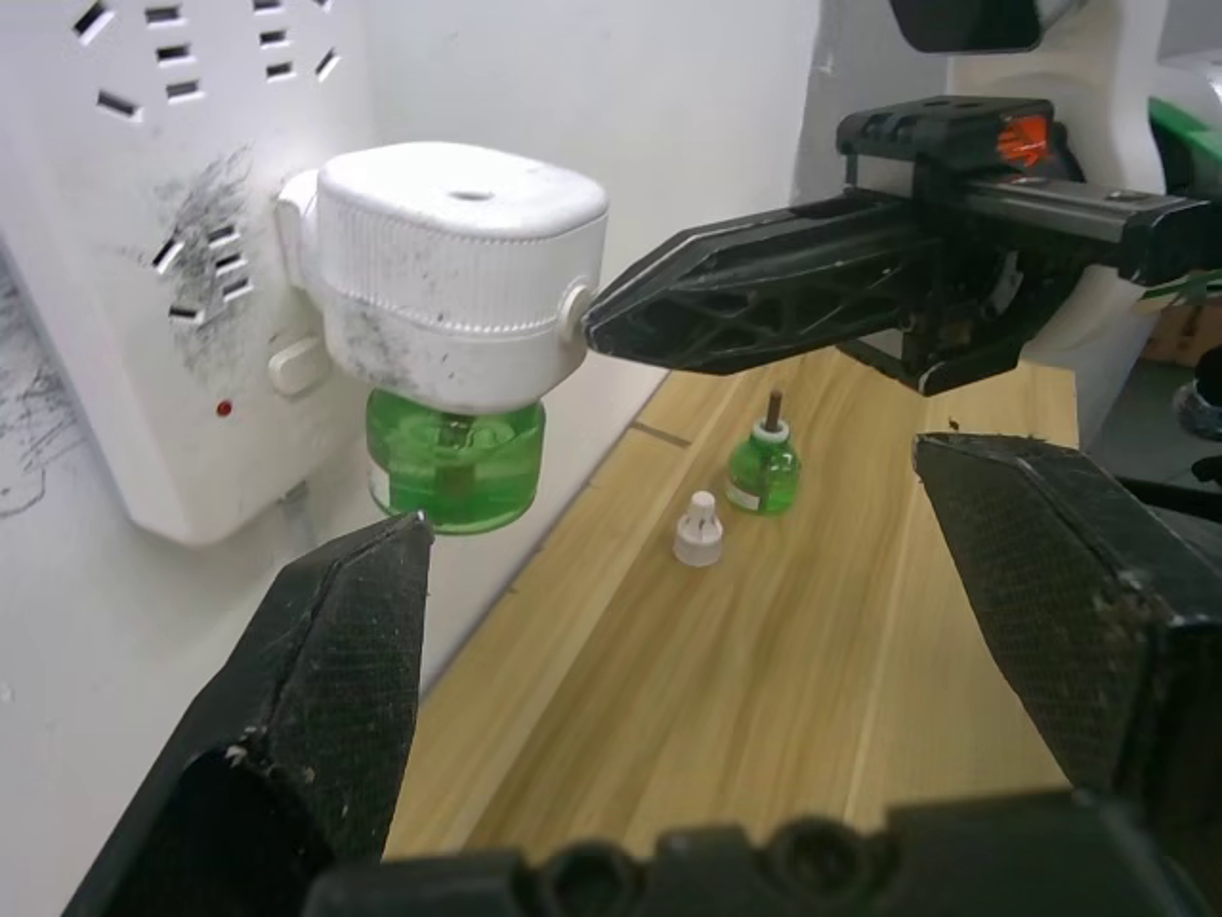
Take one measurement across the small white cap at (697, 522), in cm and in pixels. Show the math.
Real span ≈ 4.0 cm
Endpoints: (697, 491), (697, 566)
Span in pixels = 566 - 491 = 75 px
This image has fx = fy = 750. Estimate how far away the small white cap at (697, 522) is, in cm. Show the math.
Distance from the camera = focal length · real span / span in pixels = 750 · 4.0 / 75 = 40.0 cm
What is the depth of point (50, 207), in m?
0.128
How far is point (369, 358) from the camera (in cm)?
15.6
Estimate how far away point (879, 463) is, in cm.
50.3
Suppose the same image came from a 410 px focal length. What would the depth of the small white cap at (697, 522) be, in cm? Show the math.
Distance from the camera = focal length · real span / span in pixels = 410 · 4.0 / 75 = 21.9 cm
